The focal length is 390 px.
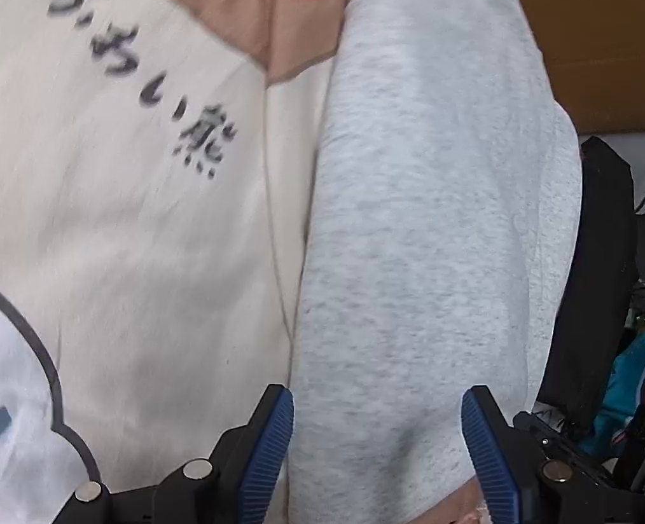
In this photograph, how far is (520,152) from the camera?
24.3 centimetres

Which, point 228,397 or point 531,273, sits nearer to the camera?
point 228,397

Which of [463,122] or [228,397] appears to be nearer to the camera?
[228,397]

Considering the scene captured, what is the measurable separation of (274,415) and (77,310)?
0.224 ft

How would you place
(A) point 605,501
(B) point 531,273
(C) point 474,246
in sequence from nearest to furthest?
(A) point 605,501
(C) point 474,246
(B) point 531,273

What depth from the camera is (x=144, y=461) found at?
0.363ft

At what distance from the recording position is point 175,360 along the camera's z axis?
125 mm

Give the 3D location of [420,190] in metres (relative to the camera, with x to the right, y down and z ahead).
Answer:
(0.039, -0.030, 0.156)

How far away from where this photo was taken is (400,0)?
0.504ft

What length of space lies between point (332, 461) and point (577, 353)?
0.348 meters

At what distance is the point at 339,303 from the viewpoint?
0.144 metres

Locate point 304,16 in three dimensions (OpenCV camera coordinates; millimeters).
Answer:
(-12, -110, 151)

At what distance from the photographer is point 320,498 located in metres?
0.135

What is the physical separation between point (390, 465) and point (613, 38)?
18.15 inches

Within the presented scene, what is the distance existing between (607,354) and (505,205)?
1.217ft

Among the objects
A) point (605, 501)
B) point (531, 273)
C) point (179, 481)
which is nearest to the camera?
point (605, 501)

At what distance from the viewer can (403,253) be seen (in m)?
0.151

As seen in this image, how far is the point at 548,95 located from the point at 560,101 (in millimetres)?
177

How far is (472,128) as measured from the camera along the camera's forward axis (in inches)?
7.52

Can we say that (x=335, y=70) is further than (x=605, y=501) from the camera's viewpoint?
Yes

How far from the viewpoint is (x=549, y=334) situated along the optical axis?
11.30 inches

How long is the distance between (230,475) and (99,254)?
7.6 cm

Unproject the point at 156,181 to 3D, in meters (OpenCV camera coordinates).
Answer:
(-0.055, -0.027, 0.121)
